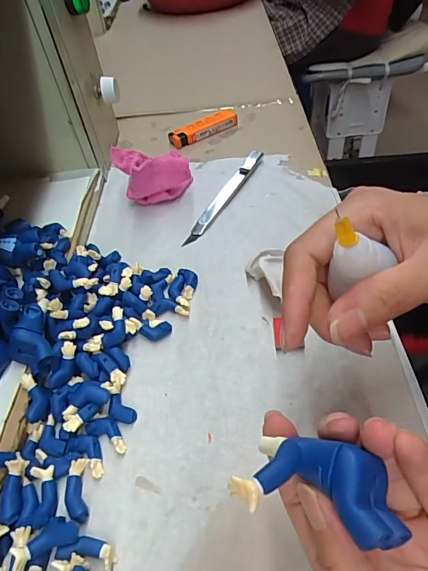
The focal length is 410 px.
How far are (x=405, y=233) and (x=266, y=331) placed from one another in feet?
0.410

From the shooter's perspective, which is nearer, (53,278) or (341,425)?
(341,425)

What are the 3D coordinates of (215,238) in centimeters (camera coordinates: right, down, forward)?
(0.1, -3.9, 34.2)

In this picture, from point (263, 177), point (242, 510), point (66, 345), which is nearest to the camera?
point (242, 510)

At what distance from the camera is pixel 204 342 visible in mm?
276

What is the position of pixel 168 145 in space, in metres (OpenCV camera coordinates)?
(-0.051, -0.157, 0.465)

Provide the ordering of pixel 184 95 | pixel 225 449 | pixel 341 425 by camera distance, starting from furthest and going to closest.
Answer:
1. pixel 184 95
2. pixel 225 449
3. pixel 341 425

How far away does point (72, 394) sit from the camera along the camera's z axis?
0.788 ft

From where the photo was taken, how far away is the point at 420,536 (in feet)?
0.501

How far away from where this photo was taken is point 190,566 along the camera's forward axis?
0.192 m

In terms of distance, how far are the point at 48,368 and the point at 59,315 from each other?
0.033m

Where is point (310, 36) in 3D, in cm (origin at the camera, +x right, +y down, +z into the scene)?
(24.0, -62.0, 102.6)

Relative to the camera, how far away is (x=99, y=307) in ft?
0.915

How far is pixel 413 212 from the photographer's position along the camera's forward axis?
0.561ft

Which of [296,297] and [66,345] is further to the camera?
[66,345]

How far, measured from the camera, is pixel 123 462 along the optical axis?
0.227 m

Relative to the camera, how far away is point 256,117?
0.486m

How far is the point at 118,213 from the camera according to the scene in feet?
1.236

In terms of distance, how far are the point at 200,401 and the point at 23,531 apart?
0.357ft

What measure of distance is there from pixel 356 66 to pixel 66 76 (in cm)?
97.8

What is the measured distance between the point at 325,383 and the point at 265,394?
1.44 inches

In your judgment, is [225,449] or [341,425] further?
[225,449]

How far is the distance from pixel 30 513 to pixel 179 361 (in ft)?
0.370
